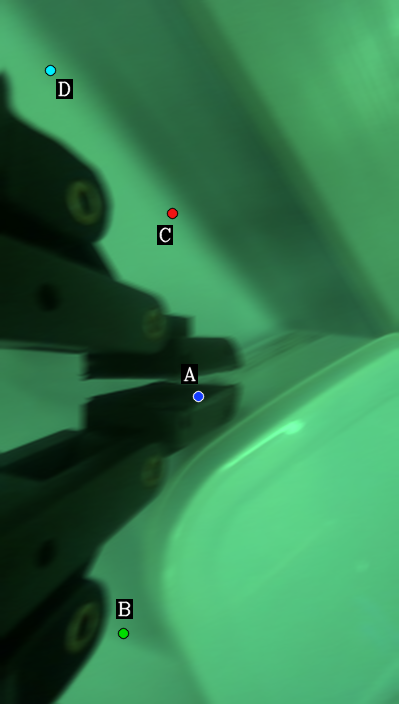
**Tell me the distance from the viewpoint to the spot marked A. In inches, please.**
about 3.8 inches

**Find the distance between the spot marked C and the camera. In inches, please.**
about 5.3 inches

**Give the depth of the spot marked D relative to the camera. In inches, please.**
about 4.3 inches

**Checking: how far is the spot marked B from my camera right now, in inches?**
about 6.1 inches

